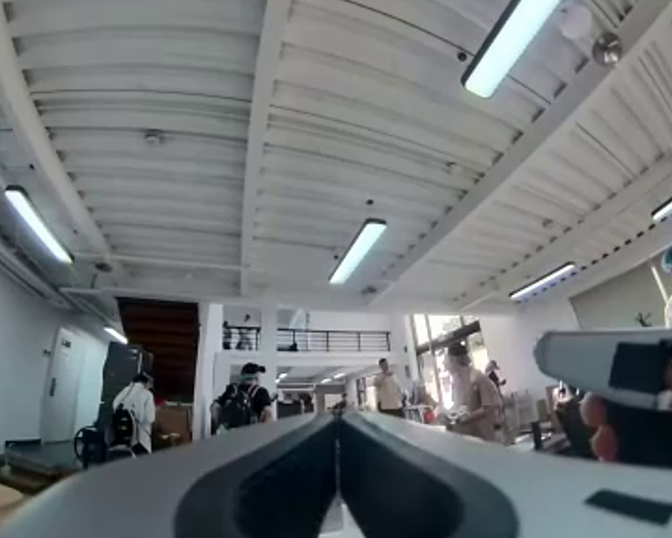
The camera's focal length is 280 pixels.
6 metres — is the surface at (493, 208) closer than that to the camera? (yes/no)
Yes

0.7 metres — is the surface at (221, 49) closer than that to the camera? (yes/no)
No

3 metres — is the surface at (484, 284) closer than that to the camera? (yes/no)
No

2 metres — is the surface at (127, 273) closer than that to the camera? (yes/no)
No

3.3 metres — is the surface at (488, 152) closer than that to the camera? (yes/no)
Yes

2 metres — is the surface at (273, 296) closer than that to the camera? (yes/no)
No

